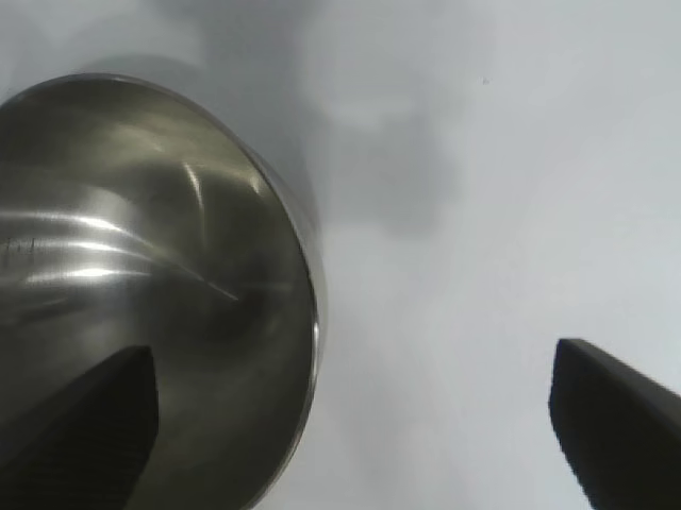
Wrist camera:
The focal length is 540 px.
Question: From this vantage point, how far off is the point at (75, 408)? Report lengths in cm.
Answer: 9.1

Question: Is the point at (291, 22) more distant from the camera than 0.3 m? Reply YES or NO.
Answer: NO

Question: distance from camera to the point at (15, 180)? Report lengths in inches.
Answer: 7.0

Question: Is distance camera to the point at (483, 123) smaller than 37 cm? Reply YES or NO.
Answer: YES

